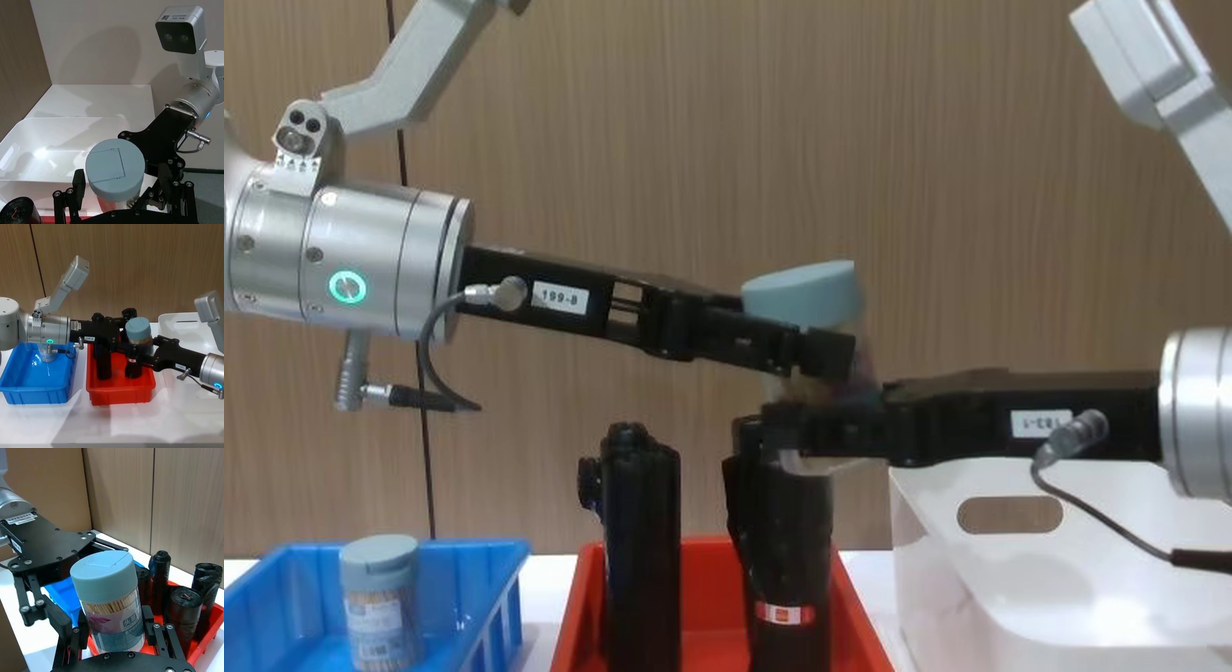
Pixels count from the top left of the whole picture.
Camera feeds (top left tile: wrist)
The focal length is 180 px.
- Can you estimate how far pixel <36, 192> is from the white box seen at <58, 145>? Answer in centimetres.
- 19.2 cm
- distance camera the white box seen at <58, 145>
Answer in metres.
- 0.539 m
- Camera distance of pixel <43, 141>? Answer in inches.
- 21.0 in
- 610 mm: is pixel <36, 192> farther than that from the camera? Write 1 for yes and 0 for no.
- 0
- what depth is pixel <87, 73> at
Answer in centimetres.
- 86.2 cm
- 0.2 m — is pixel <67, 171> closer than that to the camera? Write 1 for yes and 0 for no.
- 0
